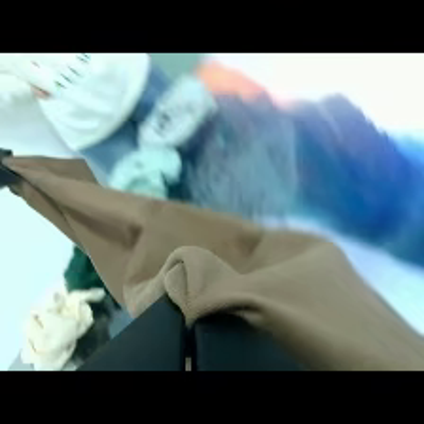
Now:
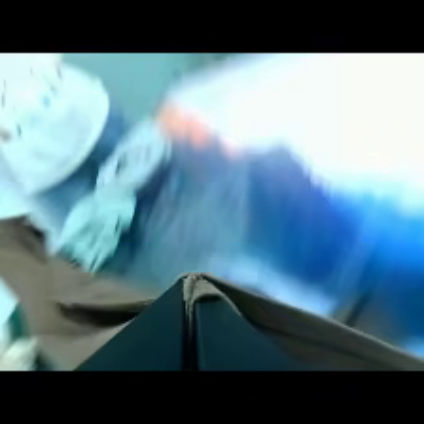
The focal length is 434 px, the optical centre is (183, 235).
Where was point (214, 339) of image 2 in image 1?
on the gripper
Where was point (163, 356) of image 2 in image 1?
on the gripper
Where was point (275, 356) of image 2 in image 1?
on the gripper
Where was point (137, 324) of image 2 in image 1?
on the gripper
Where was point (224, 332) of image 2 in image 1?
on the gripper
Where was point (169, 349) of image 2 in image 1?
on the gripper
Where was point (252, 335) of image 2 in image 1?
on the gripper
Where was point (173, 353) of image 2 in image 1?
on the gripper
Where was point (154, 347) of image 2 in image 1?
on the gripper
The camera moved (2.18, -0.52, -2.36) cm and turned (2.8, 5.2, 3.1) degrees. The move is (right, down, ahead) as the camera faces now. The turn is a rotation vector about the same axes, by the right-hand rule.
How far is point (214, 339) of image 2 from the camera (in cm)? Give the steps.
Match in image 1: it moves with the camera, so can't triangulate
Depth: about 11.8 cm
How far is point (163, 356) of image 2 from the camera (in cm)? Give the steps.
Match in image 1: it moves with the camera, so can't triangulate
Depth: about 10.6 cm
